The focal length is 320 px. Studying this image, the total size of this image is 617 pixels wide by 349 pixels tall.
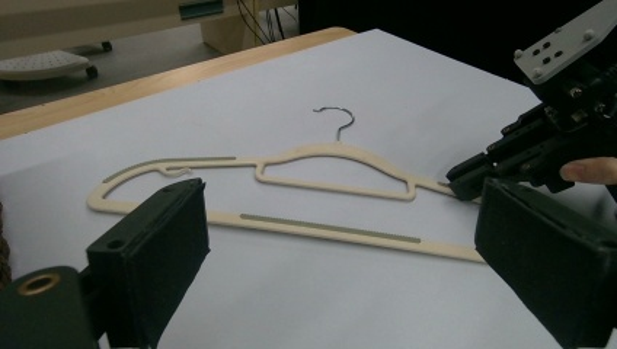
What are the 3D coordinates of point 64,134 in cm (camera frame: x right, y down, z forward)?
(-26.3, -4.3, 33.7)

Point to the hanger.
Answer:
[328, 230]

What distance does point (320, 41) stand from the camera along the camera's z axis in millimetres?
623

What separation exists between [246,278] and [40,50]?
4.497ft

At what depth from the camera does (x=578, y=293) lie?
6.3 cm

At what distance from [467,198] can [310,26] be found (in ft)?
4.62

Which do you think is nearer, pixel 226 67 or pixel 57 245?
pixel 57 245

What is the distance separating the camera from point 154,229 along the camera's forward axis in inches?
2.76

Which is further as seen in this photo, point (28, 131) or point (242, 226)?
point (28, 131)

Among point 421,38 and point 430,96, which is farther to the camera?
point 421,38

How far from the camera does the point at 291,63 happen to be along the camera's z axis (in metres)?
0.50

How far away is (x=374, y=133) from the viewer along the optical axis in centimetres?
37.4

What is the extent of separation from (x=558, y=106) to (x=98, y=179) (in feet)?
1.27

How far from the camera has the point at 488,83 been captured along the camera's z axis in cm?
48.8

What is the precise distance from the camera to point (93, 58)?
177.4 centimetres

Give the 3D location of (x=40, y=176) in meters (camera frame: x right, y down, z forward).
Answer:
(-0.249, 0.002, 0.290)

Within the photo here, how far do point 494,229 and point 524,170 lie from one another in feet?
0.65

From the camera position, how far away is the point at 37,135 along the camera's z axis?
33.3 cm
